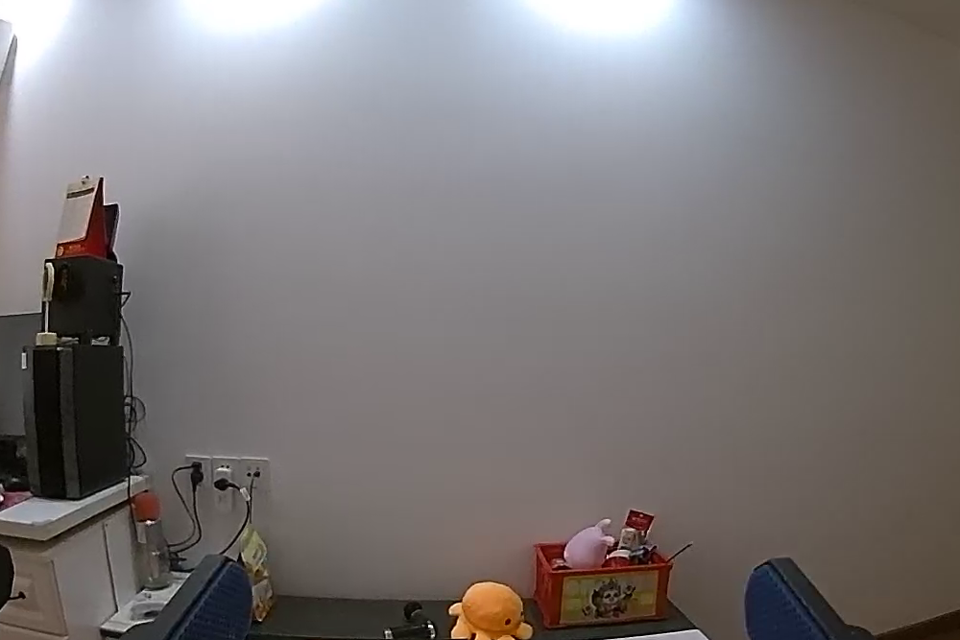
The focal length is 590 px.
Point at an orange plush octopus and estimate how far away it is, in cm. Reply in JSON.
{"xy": [487, 614], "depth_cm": 128.8}
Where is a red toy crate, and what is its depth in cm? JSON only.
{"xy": [620, 592], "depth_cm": 140.8}
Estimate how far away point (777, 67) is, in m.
1.631
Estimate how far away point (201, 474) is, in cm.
146.7
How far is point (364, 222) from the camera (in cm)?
150.6
